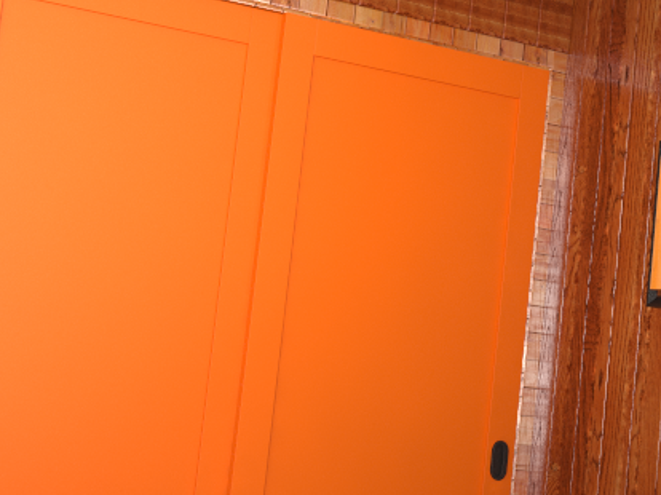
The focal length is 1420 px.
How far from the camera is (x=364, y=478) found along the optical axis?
3900 millimetres

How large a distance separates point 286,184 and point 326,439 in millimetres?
698

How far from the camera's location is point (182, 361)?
3.70 m

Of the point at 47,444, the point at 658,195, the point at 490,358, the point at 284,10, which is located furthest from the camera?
the point at 490,358

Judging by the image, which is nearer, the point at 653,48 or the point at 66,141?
the point at 66,141

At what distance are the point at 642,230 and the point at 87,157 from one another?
4.86 feet

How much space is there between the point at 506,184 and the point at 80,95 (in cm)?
128

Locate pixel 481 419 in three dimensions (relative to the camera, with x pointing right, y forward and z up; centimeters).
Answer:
(43, 407, -49)

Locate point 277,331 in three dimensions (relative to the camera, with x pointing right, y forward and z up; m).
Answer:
(-0.14, 3.78, -0.22)

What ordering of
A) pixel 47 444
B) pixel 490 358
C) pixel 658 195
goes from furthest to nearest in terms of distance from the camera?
pixel 490 358
pixel 47 444
pixel 658 195

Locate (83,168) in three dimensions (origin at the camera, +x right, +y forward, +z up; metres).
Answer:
(-0.63, 3.60, 0.20)

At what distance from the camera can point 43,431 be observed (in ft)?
11.6

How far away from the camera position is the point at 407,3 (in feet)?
13.0

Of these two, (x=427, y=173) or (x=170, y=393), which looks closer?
(x=170, y=393)

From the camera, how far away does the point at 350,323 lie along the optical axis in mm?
3889

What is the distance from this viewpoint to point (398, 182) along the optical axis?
396cm

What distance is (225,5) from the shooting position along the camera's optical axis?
3761 mm

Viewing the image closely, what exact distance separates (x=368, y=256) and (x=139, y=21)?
2.93ft

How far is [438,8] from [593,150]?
60cm

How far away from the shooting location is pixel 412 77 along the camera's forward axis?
399 cm

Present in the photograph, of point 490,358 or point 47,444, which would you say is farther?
point 490,358

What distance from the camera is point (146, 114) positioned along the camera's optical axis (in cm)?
367

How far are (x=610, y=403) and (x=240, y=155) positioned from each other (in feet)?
3.92
